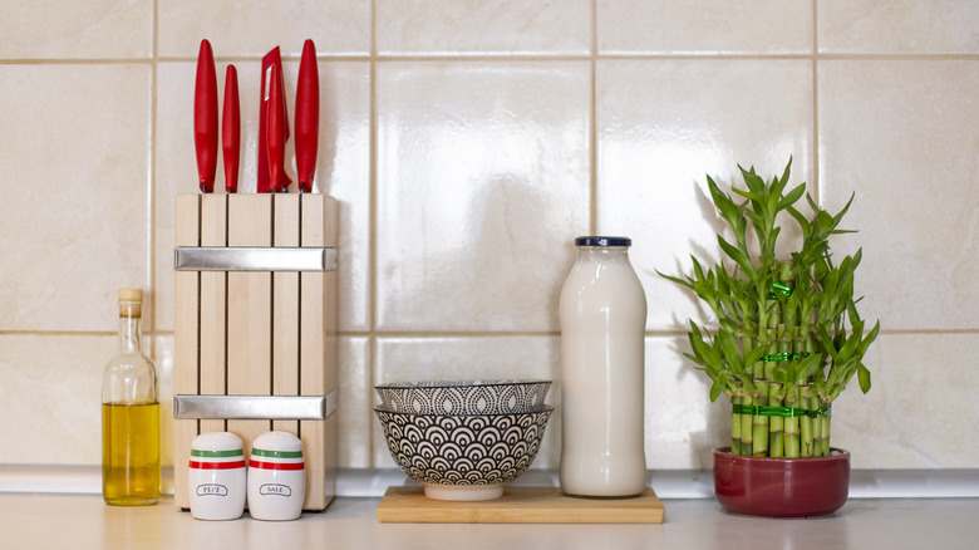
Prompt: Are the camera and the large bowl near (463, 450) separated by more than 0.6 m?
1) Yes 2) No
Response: 1

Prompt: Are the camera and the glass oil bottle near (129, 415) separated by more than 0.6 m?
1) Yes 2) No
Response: 1

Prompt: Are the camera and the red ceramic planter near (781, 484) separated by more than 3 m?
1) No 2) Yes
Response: 1

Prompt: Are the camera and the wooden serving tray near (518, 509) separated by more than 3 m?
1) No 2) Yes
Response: 1

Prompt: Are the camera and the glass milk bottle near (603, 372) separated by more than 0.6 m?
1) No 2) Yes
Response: 2

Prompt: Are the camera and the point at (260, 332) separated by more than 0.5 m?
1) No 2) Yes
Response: 2

